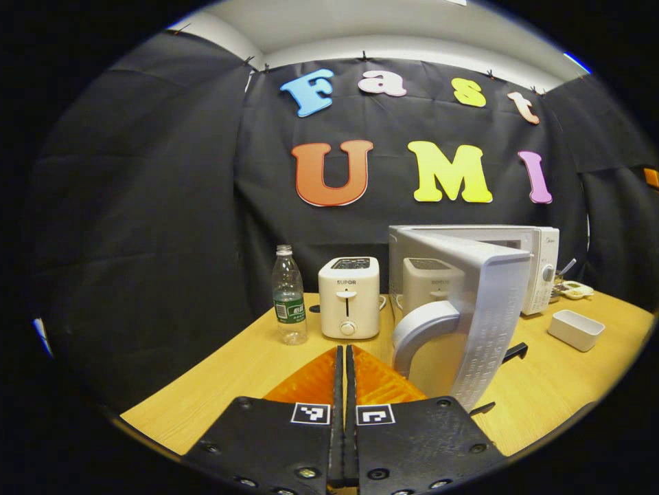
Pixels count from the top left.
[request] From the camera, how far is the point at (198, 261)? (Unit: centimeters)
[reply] Around 63.1 cm.
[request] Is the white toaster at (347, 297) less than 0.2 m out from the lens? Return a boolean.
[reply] False
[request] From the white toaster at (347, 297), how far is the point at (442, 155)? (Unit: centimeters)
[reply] Just about 69.9 cm.
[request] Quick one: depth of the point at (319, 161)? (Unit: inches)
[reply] Depth: 29.0 in.
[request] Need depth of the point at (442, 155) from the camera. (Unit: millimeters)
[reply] Somewhere near 678 mm.
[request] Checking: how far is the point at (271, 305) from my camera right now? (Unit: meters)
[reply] 0.808 m or so.
